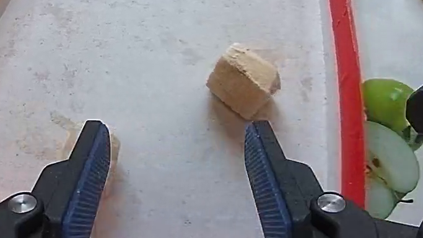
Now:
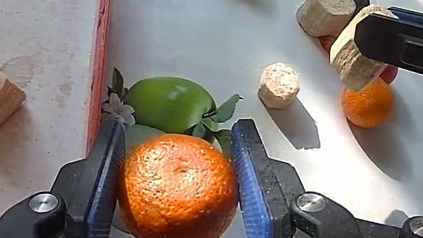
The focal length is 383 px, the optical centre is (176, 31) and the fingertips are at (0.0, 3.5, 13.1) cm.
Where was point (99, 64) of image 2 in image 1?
[353, 62]
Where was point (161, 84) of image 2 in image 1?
[384, 85]
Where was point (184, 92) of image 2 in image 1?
[401, 94]
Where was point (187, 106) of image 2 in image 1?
[403, 106]
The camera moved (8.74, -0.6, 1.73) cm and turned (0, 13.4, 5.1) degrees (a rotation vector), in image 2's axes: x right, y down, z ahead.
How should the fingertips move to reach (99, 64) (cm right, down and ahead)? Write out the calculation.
Same point in image 1: (353, 62)
Lens distortion: too large to triangulate
Estimated depth ≈ 18.3 cm
Right of the camera = (x − centre x) × depth / focal length = (99 − 176) × 18.3 / 383 = -3.7 cm
Down from the camera = (y − centre y) × depth / focal length = (64 − 31) × 18.3 / 383 = 1.6 cm
From the fingertips = (right, down, depth) − fingertips = (-3.7, 1.6, 18.3) − (0.0, 3.5, 13.1) = (-3.7, -1.9, 5.2) cm
Would the fingertips close on that exact spot? no
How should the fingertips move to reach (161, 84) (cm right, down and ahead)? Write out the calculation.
Same point in image 1: (384, 85)
Lens distortion: too large to triangulate
Estimated depth ≈ 21.7 cm
Right of the camera = (x − centre x) × depth / focal length = (161 − 176) × 21.7 / 383 = -0.8 cm
Down from the camera = (y − centre y) × depth / focal length = (84 − 31) × 21.7 / 383 = 3.0 cm
From the fingertips = (right, down, depth) − fingertips = (-0.8, 3.0, 21.7) − (0.0, 3.5, 13.1) = (-0.8, -0.5, 8.6) cm
Would the fingertips close on that exact spot? no
